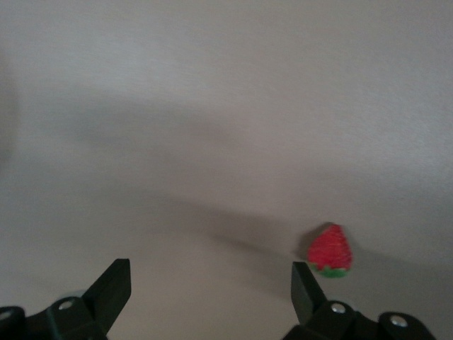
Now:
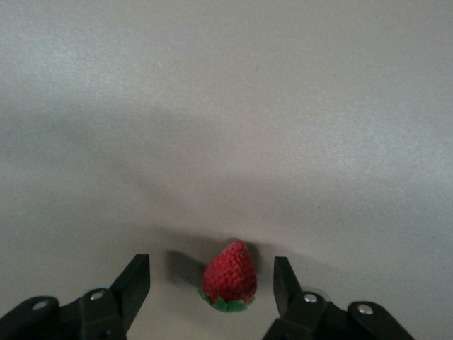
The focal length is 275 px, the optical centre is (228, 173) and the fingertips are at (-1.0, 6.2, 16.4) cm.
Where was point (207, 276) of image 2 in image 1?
[312, 251]
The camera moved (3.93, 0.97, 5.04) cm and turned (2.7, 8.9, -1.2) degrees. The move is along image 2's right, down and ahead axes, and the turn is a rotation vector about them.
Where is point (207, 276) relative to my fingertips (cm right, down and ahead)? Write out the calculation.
Same point in image 1: (312, 251)
Lens distortion: small
With the camera's turn undone = (312, 251) rotated by (-2.7, -8.9, 1.2) degrees = (266, 264)
Shift in x = 266 - 207 = 59 px
Pixels from centre = 266 - 228 = 38 px
Depth = (focal length * move right - pixels from centre * move ahead) / shift = (275 * 3.93 - 38 * 5.04) / 59 = (1080.75 - 191.52) / 59 = 889.23 / 59 = 15.1 cm
Right of the camera = (x - centre x) * depth / focal length = (207 - 228) * 15.1 / 275 = -1.2 cm
Down from the camera = (y - centre y) * depth / focal length = (276 - 173) * 15.1 / 275 = 5.7 cm
From the fingertips = (right, down, depth) - fingertips = (-1.2, 5.7, 15.1) - (-1.0, 6.2, 16.4) = (-0.2, -0.5, -1.3) cm
Between the fingers? yes
